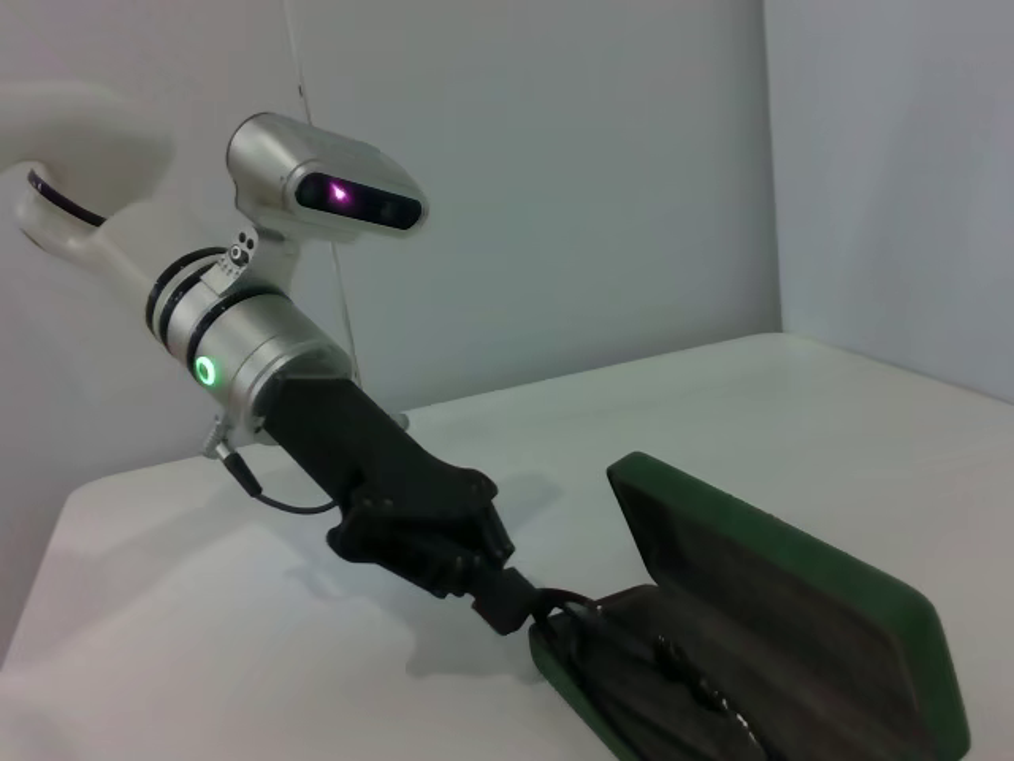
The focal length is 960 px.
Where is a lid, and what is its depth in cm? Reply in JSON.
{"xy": [853, 630], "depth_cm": 30.5}
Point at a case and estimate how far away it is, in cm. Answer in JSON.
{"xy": [829, 653], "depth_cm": 32.7}
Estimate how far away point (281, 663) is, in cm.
45.5
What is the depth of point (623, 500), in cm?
41.0
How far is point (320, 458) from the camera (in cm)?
39.3
